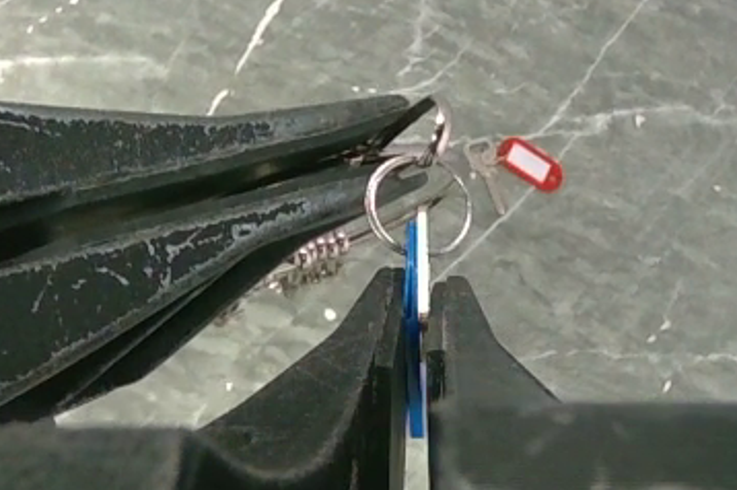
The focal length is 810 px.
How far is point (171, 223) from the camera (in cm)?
12.8
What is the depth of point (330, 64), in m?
0.52
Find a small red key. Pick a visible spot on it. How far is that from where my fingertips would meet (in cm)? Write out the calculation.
Where the fingertips would meet: pixel (441, 283), depth ≈ 14.9 cm
Small red key: pixel (521, 157), depth ≈ 53.9 cm
Forward = object depth - fingertip depth = 53.9 - 14.9 = 39.0 cm
Right of the fingertips ≈ 4.5 cm
Down from the fingertips ≈ -4.0 cm
Distance = √(forward² + right² + down²) = √(39.0² + 4.5² + (-4.0)²) = 39.5 cm
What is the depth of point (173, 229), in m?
0.12
